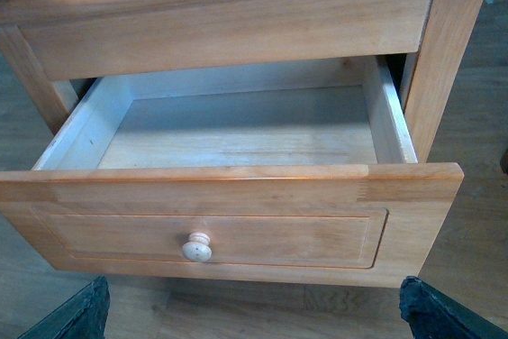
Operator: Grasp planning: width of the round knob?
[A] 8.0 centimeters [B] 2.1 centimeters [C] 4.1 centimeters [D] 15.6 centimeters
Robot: [B] 2.1 centimeters
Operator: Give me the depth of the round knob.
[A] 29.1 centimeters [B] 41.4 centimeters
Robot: [A] 29.1 centimeters
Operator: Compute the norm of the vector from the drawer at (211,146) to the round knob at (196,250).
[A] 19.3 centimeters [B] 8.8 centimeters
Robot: [A] 19.3 centimeters
